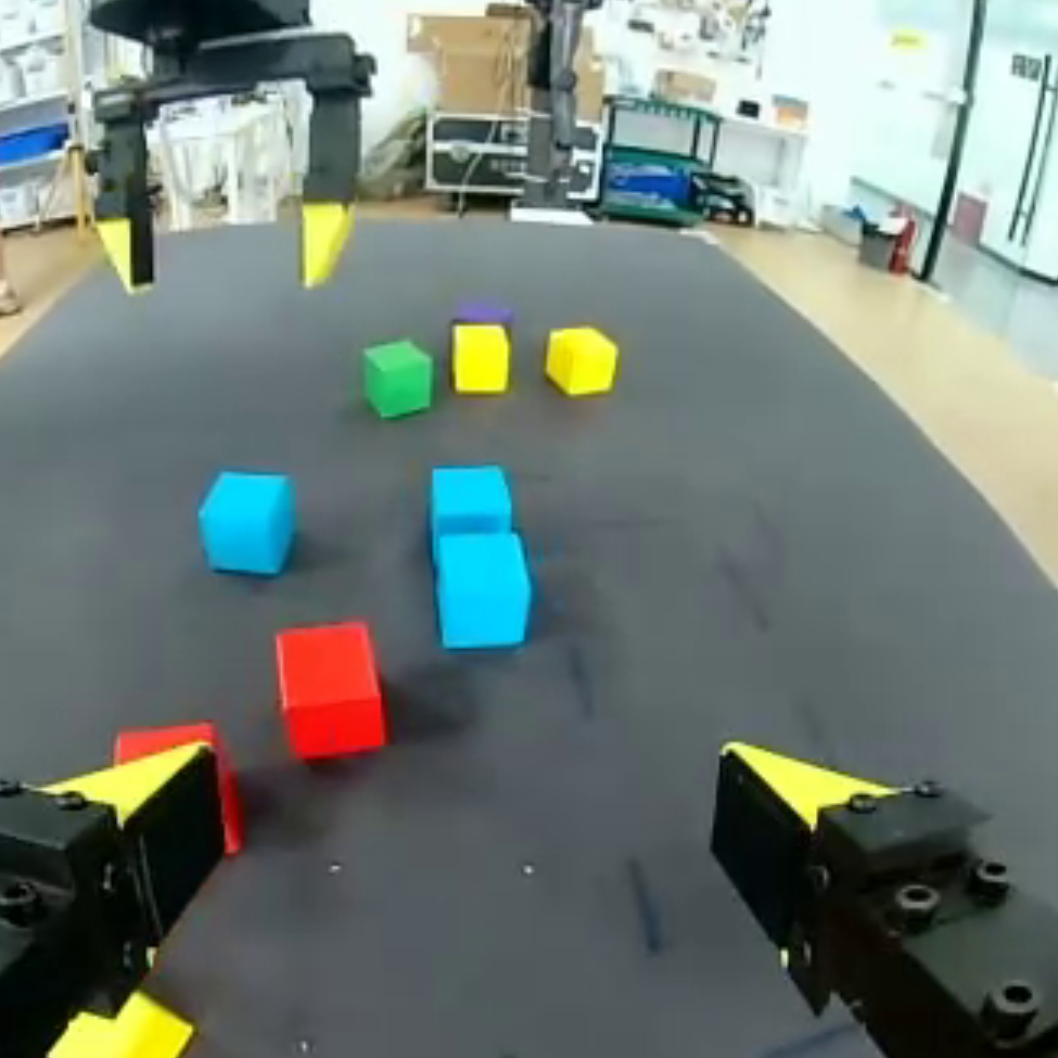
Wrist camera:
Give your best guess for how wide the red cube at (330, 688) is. 29 mm
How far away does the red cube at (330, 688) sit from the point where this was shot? 196 mm
